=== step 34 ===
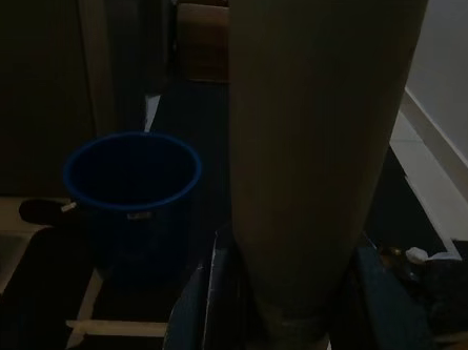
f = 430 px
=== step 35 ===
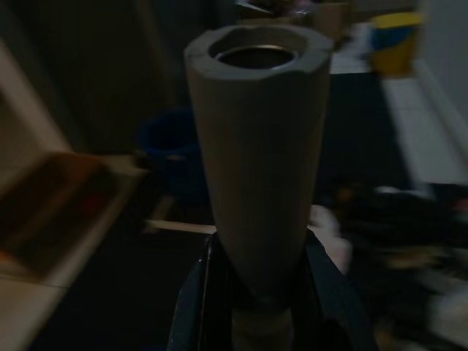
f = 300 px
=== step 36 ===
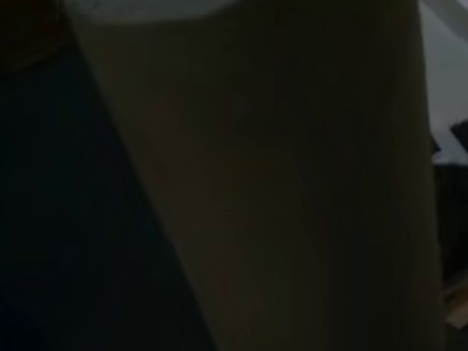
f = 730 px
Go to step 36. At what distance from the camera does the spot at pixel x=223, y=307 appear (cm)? Around 6.4 centimetres.
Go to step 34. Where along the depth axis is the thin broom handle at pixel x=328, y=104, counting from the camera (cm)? Somewhere near 5.6 centimetres.
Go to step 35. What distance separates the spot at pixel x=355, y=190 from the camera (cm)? I'd estimate 79.7 centimetres.
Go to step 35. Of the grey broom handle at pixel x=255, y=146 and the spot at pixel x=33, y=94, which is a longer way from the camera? The spot at pixel x=33, y=94 is the more distant one.
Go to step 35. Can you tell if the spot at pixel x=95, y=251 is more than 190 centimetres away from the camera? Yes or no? no
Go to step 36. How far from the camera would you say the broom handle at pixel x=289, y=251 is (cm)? Looks like 5.8 centimetres.
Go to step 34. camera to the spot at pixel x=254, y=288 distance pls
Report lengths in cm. Roughly 8.3 centimetres.
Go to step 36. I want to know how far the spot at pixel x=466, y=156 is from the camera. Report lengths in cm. 98.4 centimetres.
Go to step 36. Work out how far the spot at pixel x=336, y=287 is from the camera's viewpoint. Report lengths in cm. About 5.9 centimetres.
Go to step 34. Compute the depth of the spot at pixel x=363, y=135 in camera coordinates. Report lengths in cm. About 6.0 centimetres.
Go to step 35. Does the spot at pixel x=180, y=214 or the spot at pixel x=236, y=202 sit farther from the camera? It's the spot at pixel x=180, y=214.
